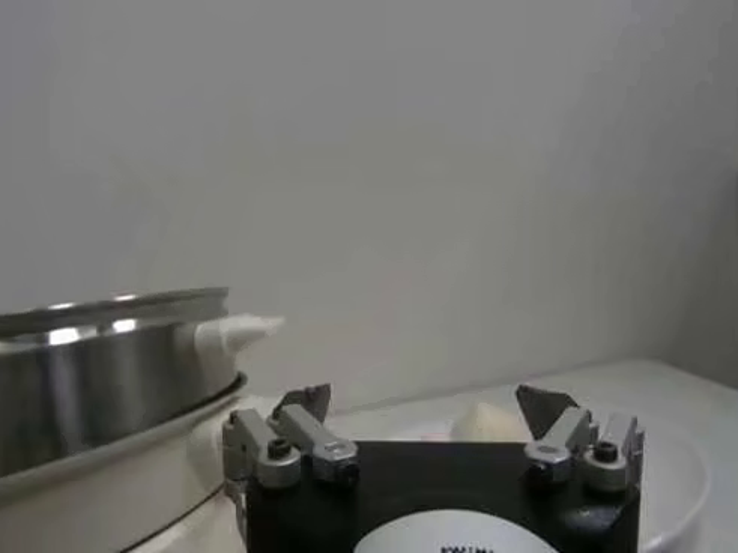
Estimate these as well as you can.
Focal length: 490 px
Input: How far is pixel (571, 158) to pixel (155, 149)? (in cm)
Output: 60.6
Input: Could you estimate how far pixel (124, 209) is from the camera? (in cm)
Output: 68.9
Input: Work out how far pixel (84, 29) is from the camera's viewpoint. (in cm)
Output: 66.1
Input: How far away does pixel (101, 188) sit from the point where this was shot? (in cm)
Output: 68.4
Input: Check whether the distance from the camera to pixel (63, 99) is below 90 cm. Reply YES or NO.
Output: YES
